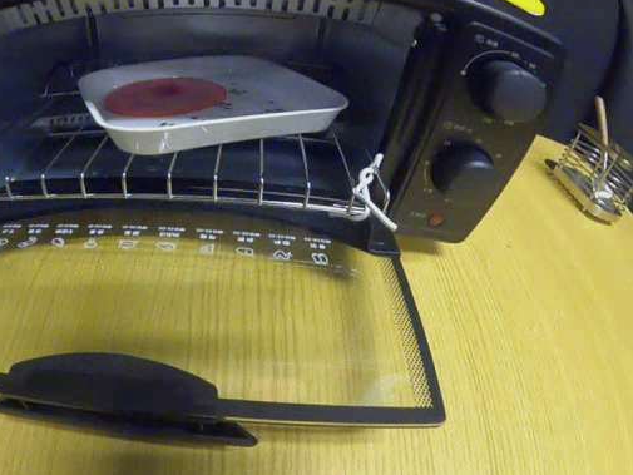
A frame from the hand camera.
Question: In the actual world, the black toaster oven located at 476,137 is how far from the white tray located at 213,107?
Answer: About 13.9 centimeters.

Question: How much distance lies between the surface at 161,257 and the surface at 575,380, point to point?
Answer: About 29.8 centimeters.

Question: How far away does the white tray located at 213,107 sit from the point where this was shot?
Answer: About 20.9 centimeters.

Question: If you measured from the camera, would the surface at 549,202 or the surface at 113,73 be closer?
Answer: The surface at 113,73.

